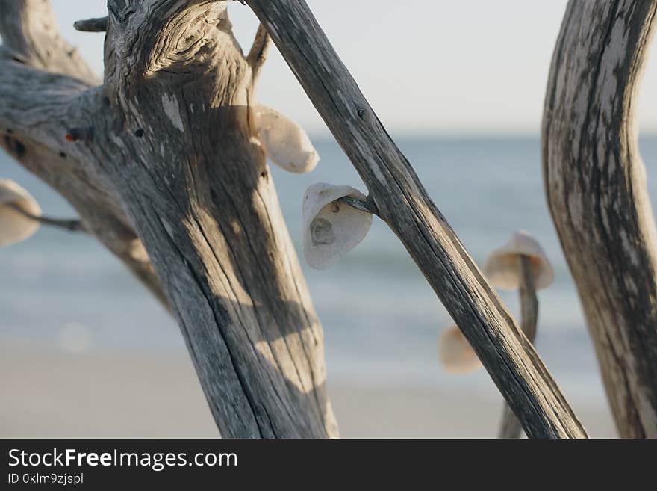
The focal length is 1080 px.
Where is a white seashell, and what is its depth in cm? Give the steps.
Pixel: (331, 224)
Endpoints: (322, 268), (338, 186)
Size in the image = √((338 − 322)² + (268 − 186)²) = 84 px
Actual size ≈ 7.0 cm
Distance = focal length × actual size ÷ size in the image = 1080 × 7.0 ÷ 84 = 90.0 cm
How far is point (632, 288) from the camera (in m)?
0.967
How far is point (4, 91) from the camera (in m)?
1.060
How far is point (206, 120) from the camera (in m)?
0.937
